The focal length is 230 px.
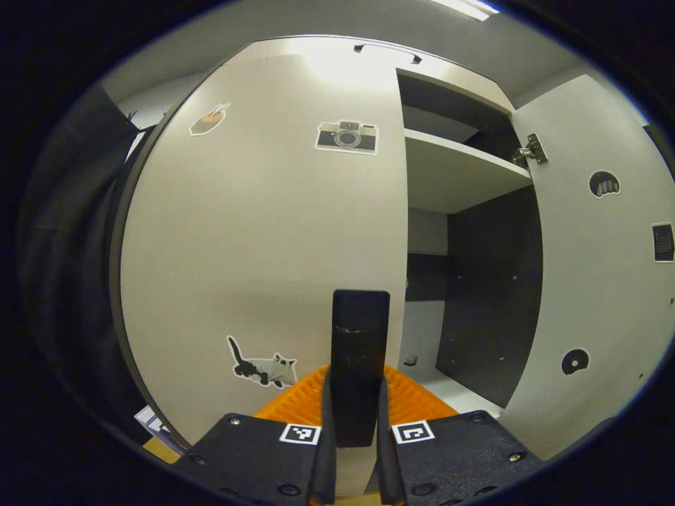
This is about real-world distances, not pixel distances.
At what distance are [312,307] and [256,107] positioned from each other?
0.722ft

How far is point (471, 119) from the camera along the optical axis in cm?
30.3

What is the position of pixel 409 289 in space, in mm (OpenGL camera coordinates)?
(158, -93, -471)

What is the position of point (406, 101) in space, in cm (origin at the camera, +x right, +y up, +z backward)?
(11.7, 31.0, -30.2)

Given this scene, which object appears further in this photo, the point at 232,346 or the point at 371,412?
the point at 232,346

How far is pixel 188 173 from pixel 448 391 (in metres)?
0.588

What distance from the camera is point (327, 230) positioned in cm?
16.0

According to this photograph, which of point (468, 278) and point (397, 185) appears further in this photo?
point (468, 278)

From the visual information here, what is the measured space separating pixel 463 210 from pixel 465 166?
0.683 ft

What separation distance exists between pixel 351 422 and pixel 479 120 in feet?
1.752

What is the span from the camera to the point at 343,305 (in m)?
0.119

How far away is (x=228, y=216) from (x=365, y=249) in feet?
0.355

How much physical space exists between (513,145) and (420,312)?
442 mm

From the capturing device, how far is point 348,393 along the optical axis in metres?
0.114

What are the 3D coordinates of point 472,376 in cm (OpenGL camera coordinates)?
(27.4, -29.1, -33.5)

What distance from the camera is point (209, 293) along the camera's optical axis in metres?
0.147

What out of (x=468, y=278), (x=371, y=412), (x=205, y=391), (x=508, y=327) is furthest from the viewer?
(x=468, y=278)

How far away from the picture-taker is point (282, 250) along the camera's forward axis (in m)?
0.156

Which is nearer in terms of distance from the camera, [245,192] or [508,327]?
[245,192]

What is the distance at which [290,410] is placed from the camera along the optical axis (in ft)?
0.252

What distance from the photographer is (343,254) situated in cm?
15.8

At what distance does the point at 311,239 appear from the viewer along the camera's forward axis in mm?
158

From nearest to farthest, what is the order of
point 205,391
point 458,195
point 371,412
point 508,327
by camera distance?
1. point 371,412
2. point 205,391
3. point 508,327
4. point 458,195
